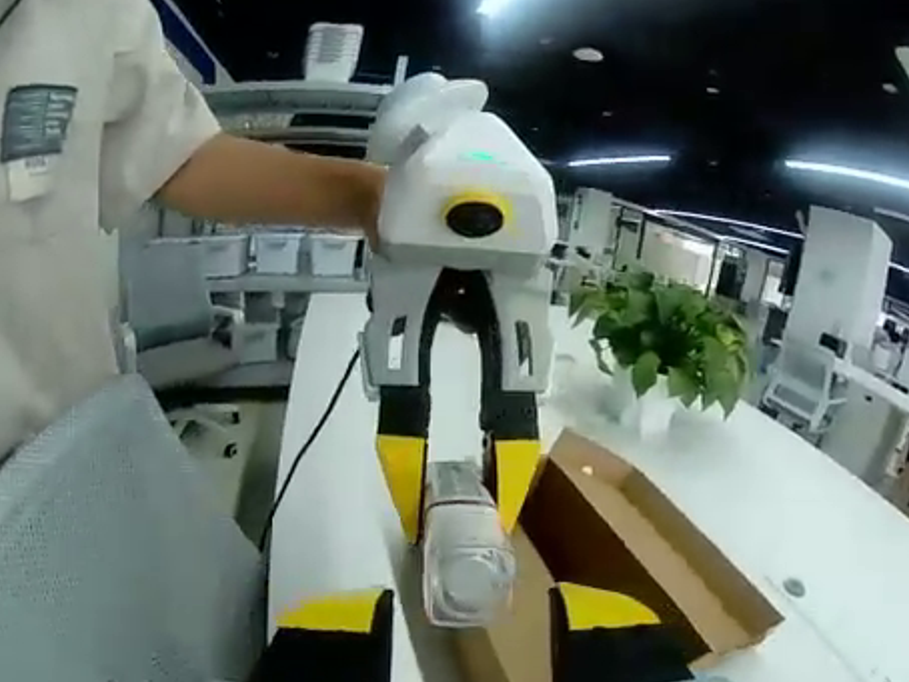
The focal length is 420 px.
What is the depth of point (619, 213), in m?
5.836
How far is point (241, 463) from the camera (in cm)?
177.5
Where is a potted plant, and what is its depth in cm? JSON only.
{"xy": [657, 327], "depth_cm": 65.6}
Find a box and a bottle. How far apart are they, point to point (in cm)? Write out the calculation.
Box: pixel (599, 527), depth ≈ 37.8 cm
Bottle: pixel (471, 567), depth ≈ 11.4 cm
Gap in the image plane ≈ 14.5 cm
Depth gap = 37.8 − 11.4 = 26.4 cm
Distance = √(gap in the image plane² + depth gap²) = √(14.5² + 26.4²) = 30.1 cm
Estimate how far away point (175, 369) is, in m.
1.518
